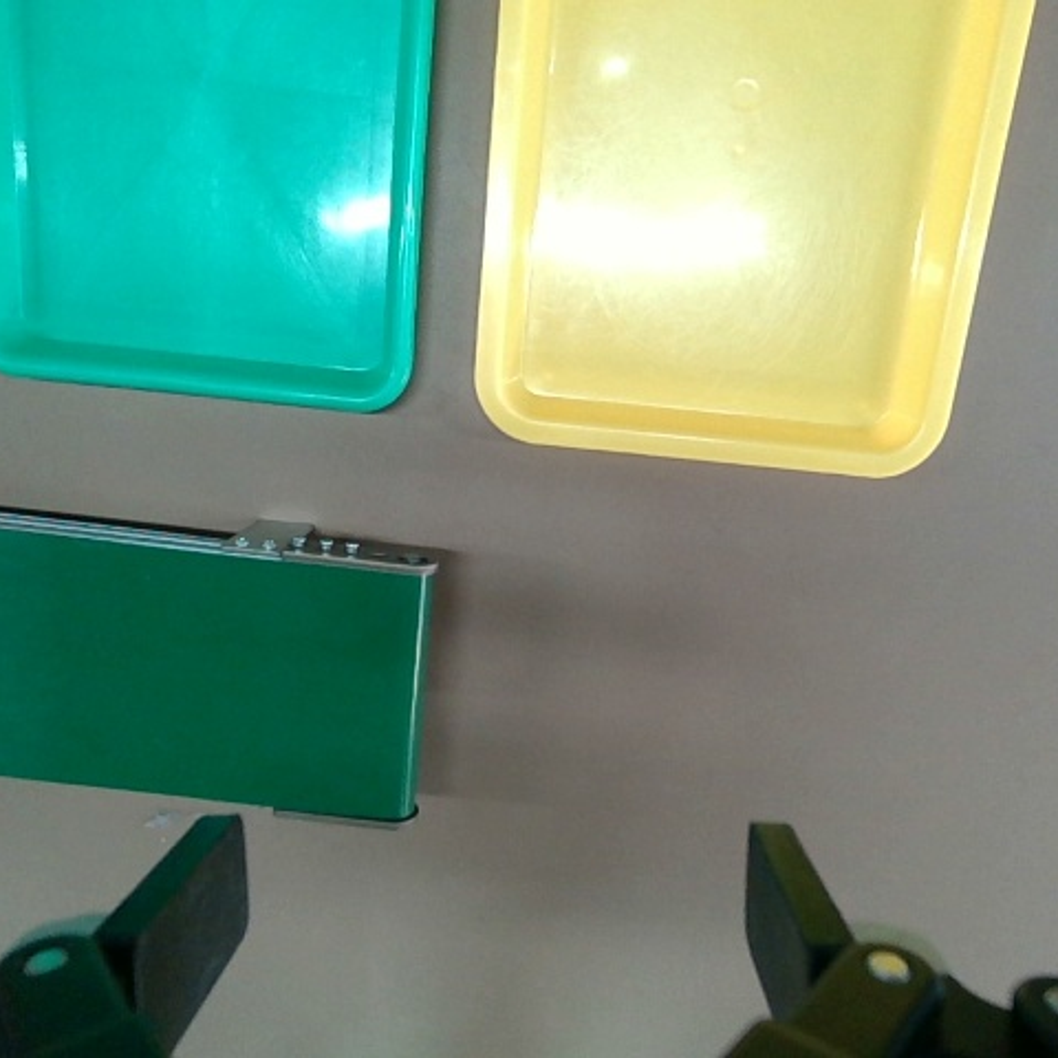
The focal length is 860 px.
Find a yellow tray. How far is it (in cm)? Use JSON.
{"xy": [743, 188], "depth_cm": 47.0}
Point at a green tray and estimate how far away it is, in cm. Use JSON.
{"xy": [190, 175], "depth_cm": 47.4}
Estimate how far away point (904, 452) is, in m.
0.479
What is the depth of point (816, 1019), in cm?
9.4
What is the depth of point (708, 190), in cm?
47.0
